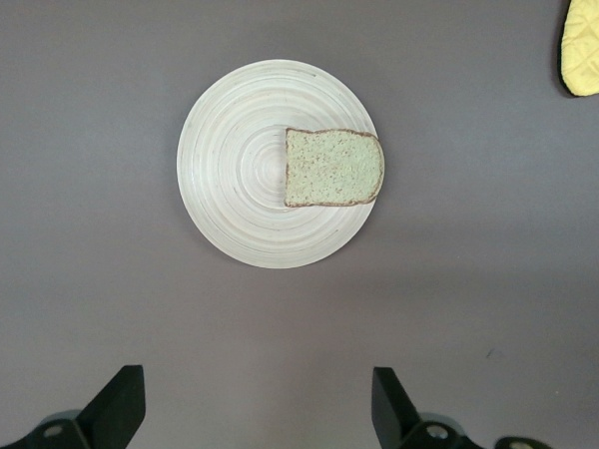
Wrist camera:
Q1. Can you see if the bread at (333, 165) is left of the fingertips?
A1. No

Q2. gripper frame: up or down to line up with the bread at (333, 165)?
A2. Up

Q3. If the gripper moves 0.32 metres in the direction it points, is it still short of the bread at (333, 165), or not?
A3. Yes

